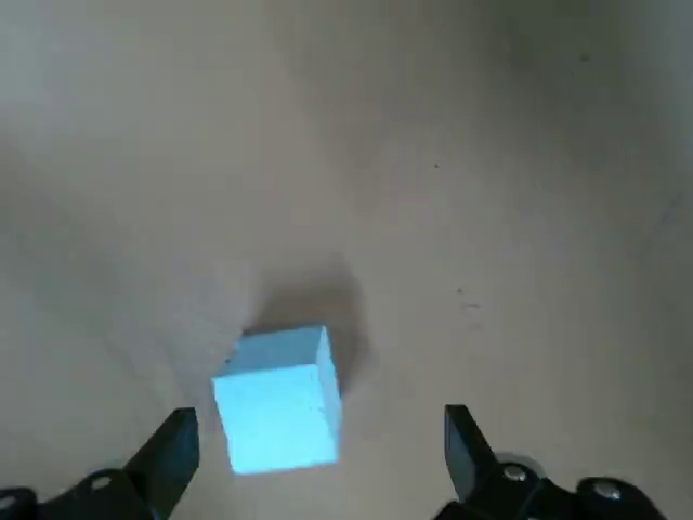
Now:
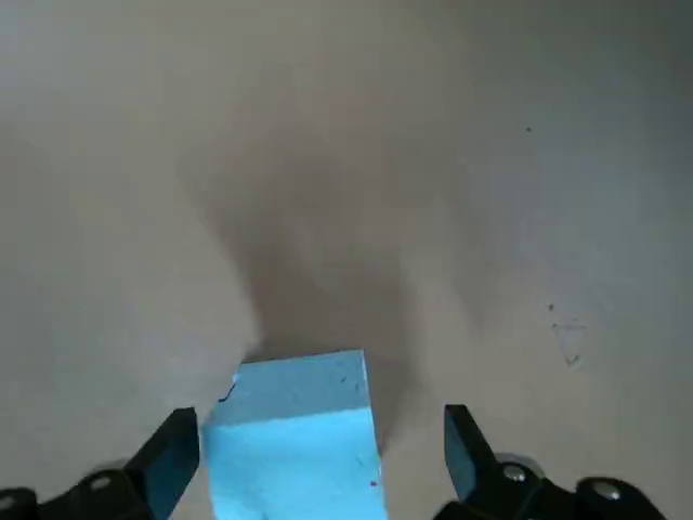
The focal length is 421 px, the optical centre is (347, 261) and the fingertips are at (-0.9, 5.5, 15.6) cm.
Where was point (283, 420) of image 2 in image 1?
[262, 373]
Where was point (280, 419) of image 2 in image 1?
[261, 372]
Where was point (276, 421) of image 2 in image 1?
[259, 373]
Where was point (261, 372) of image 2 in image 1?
[254, 339]
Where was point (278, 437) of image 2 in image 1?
[260, 383]
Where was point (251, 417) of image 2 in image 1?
[245, 370]
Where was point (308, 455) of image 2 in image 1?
[279, 396]
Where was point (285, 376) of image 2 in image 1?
[269, 343]
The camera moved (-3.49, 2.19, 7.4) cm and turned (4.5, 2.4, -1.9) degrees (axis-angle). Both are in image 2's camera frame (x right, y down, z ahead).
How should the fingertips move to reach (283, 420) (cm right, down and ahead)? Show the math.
Match in image 1: (262, 373)
Lens distortion: small
Corrected for the turn = (262, 373) rotated by (-4.5, -2.4, 1.9) degrees = (237, 407)
Parallax in x = 237 - 283 = -46 px
Pixels from centre = 237 - 347 = -110 px
Depth = (focal length × move right - pixels from centre × move ahead) / parallax = (421 × (-3.49) - (-110) × 7.4) / (-46) = (-1469.29 - (-814)) / (-46) = -655.29 / (-46) = 14.2 cm
Right of the camera = (x - centre x) × depth / focal length = (283 - 347) × 14.2 / 421 = -2.2 cm
Down from the camera = (y - centre y) × depth / focal length = (420 - 261) × 14.2 / 421 = 5.4 cm
From the fingertips = (right, down, depth) - fingertips = (-2.2, 5.4, 14.2) - (-0.9, 5.5, 15.6) = (-1.3, -0.1, -1.4) cm
Would closing now pinch that exact spot? yes
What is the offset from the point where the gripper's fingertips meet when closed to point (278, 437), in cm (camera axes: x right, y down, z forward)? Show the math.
Match in image 1: (260, 383)
Lens distortion: small
Corrected for the turn = (260, 383) rotated by (-4.5, -2.4, 1.9) degrees = (234, 418)
Parallax in x = 234 - 278 = -44 px
Pixels from centre = 234 - 347 = -113 px
Depth = (focal length × move right - pixels from centre × move ahead) / parallax = (421 × (-3.49) - (-113) × 7.4) / (-44) = (-1469.29 - (-836.2)) / (-44) = -633.09 / (-44) = 14.4 cm
Right of the camera = (x - centre x) × depth / focal length = (278 - 347) × 14.4 / 421 = -2.4 cm
Down from the camera = (y - centre y) × depth / focal length = (437 - 261) × 14.4 / 421 = 6.0 cm
From the fingertips = (right, down, depth) - fingertips = (-2.4, 6.0, 14.4) - (-0.9, 5.5, 15.6) = (-1.5, 0.5, -1.2) cm
Would closing now pinch that exact spot? yes
